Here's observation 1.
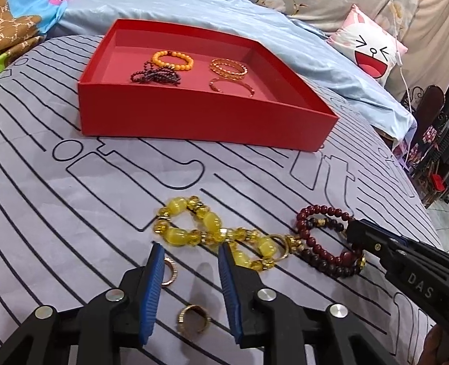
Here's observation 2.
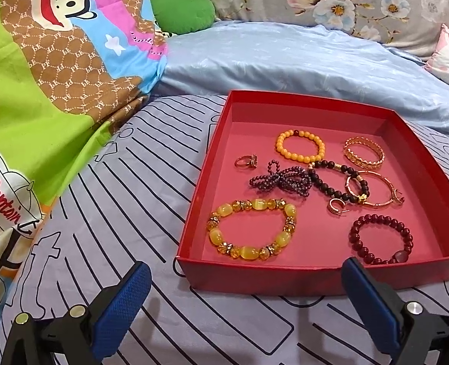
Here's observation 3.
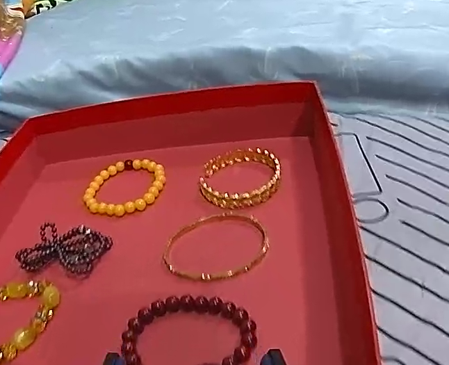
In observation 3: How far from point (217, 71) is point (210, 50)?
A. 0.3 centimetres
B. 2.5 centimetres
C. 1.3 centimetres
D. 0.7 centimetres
B. 2.5 centimetres

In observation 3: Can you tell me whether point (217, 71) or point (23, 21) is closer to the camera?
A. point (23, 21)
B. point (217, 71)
B. point (217, 71)

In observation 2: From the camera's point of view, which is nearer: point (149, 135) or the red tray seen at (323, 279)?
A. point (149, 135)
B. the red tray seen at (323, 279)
B. the red tray seen at (323, 279)

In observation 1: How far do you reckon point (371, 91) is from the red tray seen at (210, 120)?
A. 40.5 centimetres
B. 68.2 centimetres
B. 68.2 centimetres

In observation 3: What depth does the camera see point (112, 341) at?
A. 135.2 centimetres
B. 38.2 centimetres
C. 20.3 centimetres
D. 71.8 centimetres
C. 20.3 centimetres

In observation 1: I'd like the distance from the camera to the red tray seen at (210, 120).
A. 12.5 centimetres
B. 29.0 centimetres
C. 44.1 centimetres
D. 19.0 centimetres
D. 19.0 centimetres

